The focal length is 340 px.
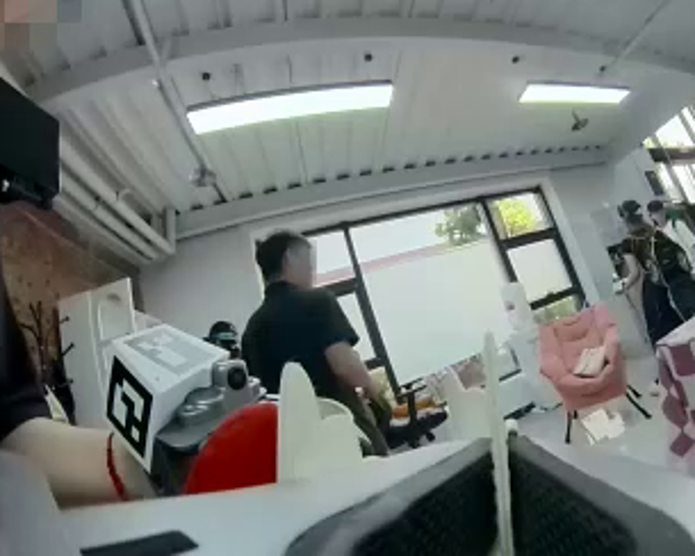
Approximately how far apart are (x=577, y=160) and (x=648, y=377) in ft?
9.532

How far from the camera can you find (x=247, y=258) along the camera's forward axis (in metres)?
3.425

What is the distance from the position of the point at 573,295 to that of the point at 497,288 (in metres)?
1.044

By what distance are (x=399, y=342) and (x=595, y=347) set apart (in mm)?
1891

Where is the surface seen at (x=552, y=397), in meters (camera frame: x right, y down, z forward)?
(1.730, 1.119, 2.597)

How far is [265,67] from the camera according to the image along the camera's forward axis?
2.012 metres

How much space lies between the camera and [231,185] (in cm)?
317.3

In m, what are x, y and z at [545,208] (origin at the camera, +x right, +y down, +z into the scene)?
(2.401, -0.899, 3.747)

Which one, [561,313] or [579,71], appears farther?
[561,313]

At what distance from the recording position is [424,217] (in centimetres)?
372.3

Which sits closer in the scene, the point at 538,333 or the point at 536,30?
the point at 536,30

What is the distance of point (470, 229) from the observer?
369.8 centimetres

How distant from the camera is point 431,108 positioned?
2601 mm

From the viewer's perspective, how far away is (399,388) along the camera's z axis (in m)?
3.298

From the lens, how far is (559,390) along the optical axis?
6.197ft

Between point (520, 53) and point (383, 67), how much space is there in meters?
0.950

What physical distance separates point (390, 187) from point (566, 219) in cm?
215.1

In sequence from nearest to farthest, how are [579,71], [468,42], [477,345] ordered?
[468,42], [579,71], [477,345]

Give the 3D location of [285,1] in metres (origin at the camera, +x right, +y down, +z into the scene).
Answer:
(-0.436, -1.381, 1.602)

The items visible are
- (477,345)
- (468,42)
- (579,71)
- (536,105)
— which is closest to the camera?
(468,42)

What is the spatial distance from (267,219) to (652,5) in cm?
381.3

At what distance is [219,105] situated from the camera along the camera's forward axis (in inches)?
74.96

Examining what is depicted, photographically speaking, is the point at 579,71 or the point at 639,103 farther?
the point at 639,103
